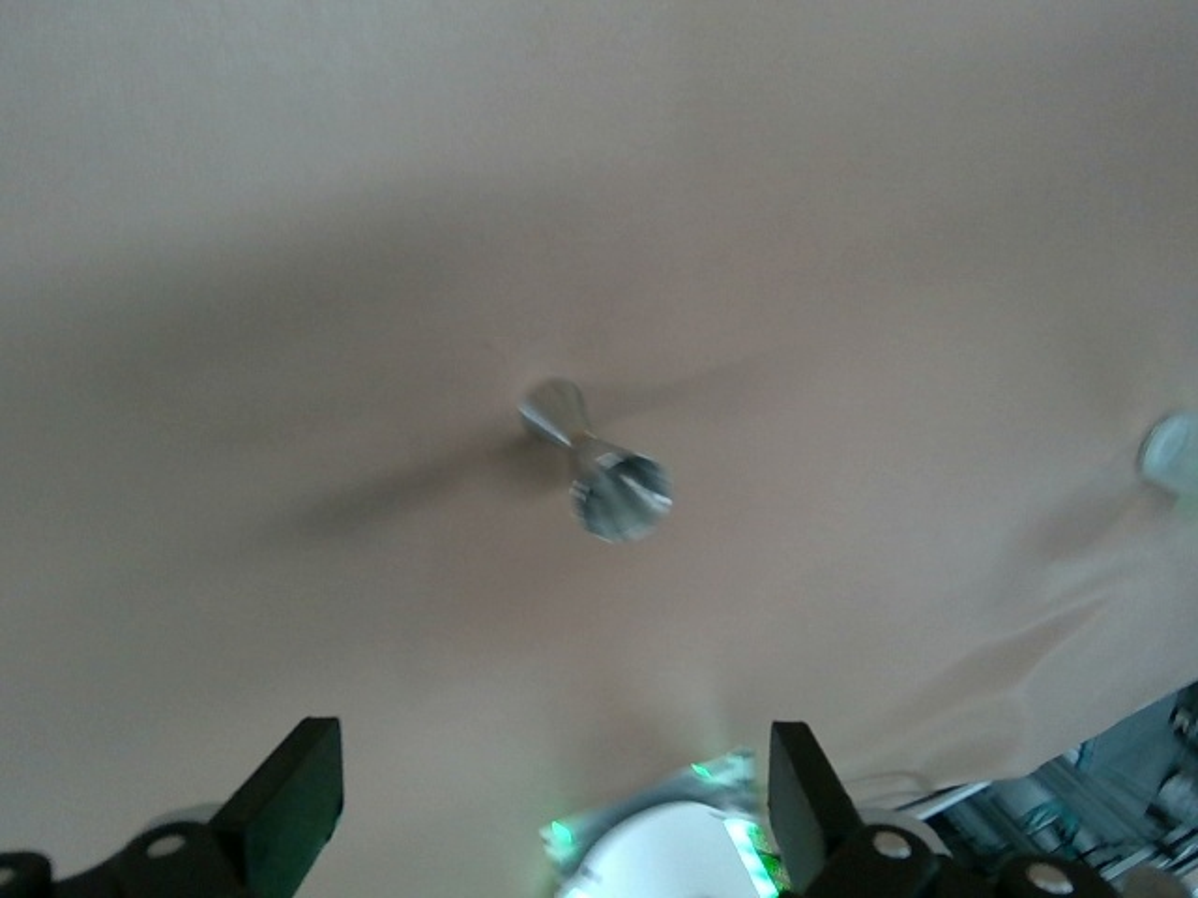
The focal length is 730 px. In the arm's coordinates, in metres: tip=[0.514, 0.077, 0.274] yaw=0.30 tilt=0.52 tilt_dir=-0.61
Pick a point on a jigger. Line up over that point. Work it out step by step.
Jigger: at (622, 500)
Spot straight below the gripper: (412, 345)
Error right in the image ≈ 0.080 m
Error up in the image ≈ -0.055 m
Image right, in the arm's axes = (cos(yaw), sin(yaw)) = (cos(0.30), sin(0.30)) = (0.955, 0.296)
Image up, in the arm's axes = (-sin(yaw), cos(yaw)) = (-0.296, 0.955)
Move = error right × image right + error up × image up = 0.080 × (0.955, 0.296) + (-0.055) × (-0.296, 0.955) = (0.093, -0.029) m
Goal = tip + move = (0.514, 0.077) + (0.093, -0.029) = (0.607, 0.048) m
Distance to move = √(0.093² + (-0.029)²) = 0.097 m
Lined up already (within 0.02 m)? 0.097 ≥ 0.02, so no
